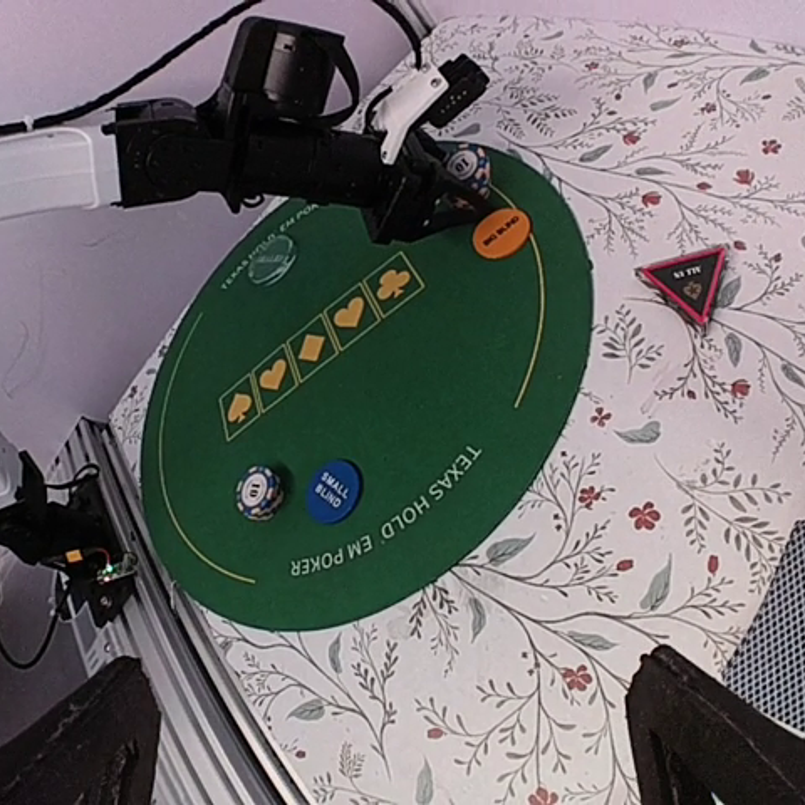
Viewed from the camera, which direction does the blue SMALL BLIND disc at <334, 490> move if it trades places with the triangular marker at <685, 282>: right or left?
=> Right.
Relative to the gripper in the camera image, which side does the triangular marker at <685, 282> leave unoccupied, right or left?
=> Left.
